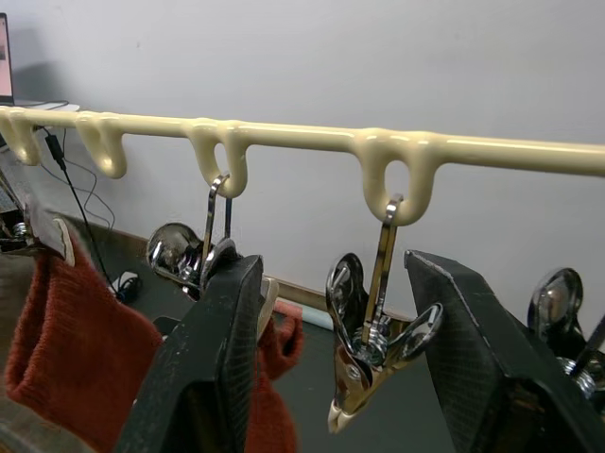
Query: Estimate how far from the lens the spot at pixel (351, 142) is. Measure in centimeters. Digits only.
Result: 9.8
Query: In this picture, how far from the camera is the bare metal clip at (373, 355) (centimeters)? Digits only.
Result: 9.2
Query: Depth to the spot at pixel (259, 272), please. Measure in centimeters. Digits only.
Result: 9.6
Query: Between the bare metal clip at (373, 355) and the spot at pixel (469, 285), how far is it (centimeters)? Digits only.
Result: 3.1
